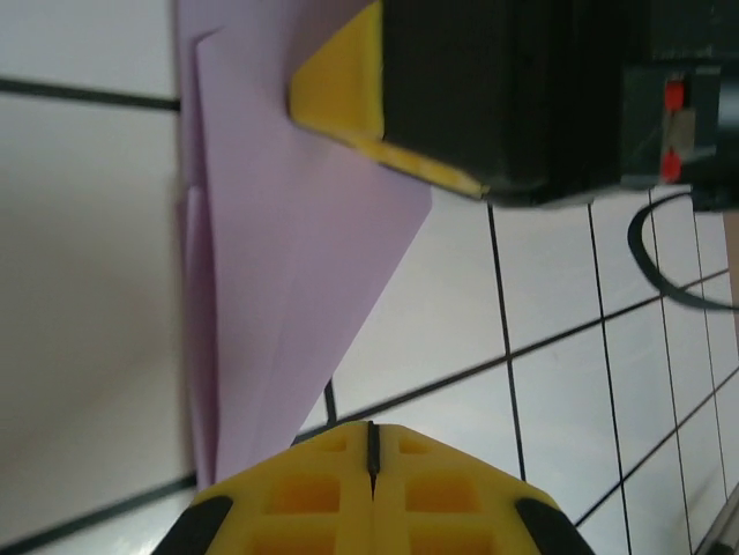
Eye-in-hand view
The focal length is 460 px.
Query: From the camera's point of view, how much farther is the surface at (x=514, y=343) than the surface at (x=598, y=31)?
Result: 10.8 cm
Query: Is the surface at (x=535, y=502) or the surface at (x=216, y=444) the nearer one?
Result: The surface at (x=535, y=502)
Query: I need to know if the surface at (x=198, y=422) is closer than 20 cm to the camera.
Result: Yes
Query: How far does the surface at (x=76, y=525) lie from the point of view of this shot?
Result: 10.4 cm
Query: From the camera's point of view, is the surface at (x=42, y=393) more than 6 cm away?
Result: Yes
Query: What is the true 3D distance from the surface at (x=514, y=343) to the surface at (x=216, y=444)?
Result: 14.4 cm
Query: So how far is the surface at (x=42, y=393) from the surface at (x=535, y=502)?
Result: 10.4 cm
